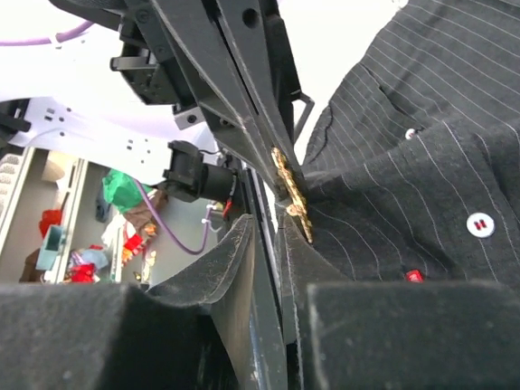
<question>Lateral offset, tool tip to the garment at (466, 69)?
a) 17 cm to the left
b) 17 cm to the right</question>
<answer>b</answer>
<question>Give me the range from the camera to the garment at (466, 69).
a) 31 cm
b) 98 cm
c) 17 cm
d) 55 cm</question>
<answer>a</answer>
